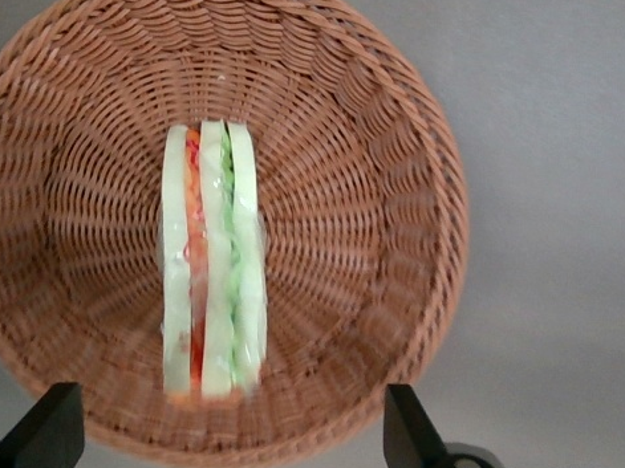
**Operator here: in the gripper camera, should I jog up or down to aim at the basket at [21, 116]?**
Shift up.

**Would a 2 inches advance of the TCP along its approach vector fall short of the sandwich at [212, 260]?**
yes

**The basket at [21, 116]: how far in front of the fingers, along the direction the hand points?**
Looks like 5.7 inches.

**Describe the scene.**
A round, reddish-brown woven basket sits on a plain grey surface, seen from above. Inside it is a wrapped sandwich with white bread and layers of red-orange and green filling. Two dark gripper fingers show at the bottom edge of the view.

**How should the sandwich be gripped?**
Grip it gently across its narrow sides so the soft bread and filling aren't squashed.

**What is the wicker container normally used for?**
Holding or serving food and small items

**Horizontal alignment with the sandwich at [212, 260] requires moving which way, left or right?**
Left, no doubt.

